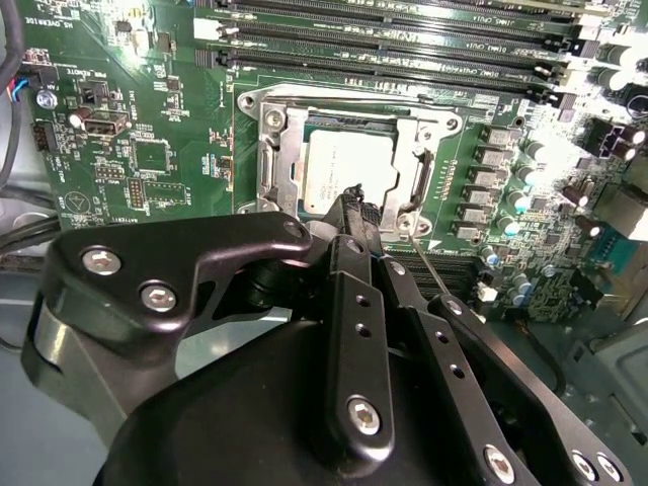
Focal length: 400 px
Question: Guess how far the cpu cover at column 275, row 152 is from the lens. [m] Number only.
Answer: 0.185

Question: What depth does the camera see the spot at pixel column 293, row 457 at (m)? Number only.
Answer: 0.061

Question: Depth estimate for the spot at pixel column 422, row 156, please. [m] Number only.
Answer: 0.192

Question: Let me know the depth of the spot at pixel column 306, row 132. [m] Number only.
Answer: 0.181

Question: Compute the norm of the vector from the cpu cover at column 275, row 152 to the spot at pixel column 266, row 57. [m] Number only.
Answer: 0.040

